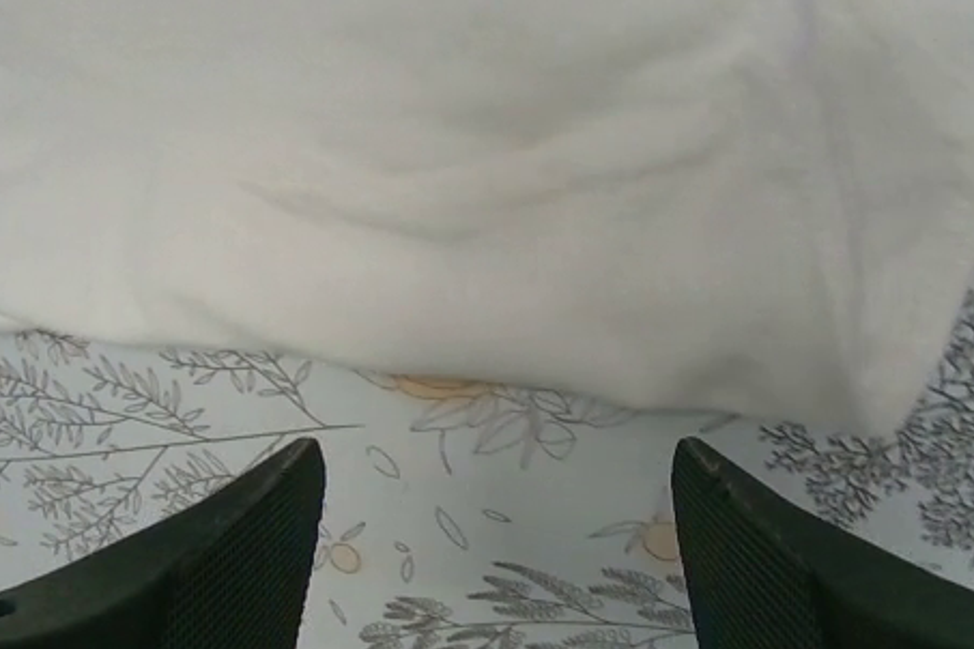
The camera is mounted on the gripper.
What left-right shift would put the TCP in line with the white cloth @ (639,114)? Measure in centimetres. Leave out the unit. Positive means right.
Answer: 2.9
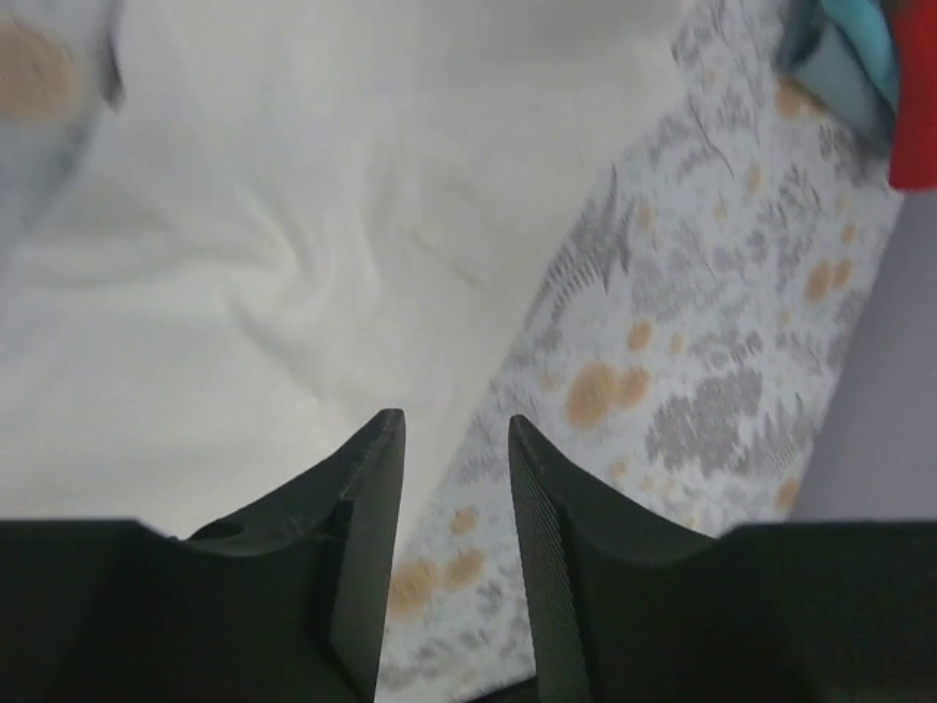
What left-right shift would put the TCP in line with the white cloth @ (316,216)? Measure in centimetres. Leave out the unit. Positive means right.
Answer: -6.1
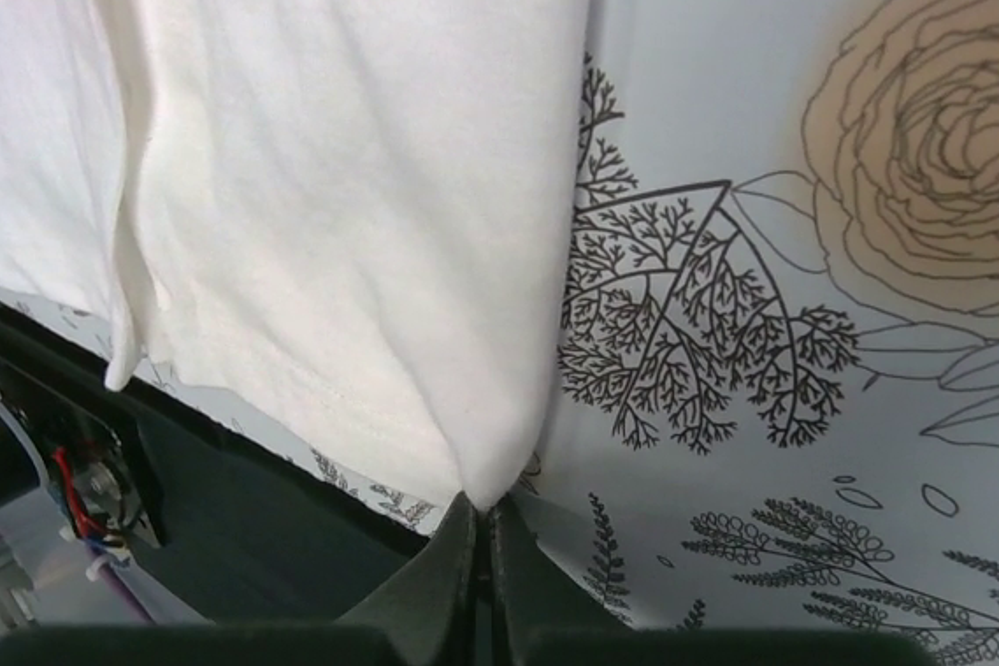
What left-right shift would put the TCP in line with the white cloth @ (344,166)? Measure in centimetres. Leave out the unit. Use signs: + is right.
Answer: -2.6
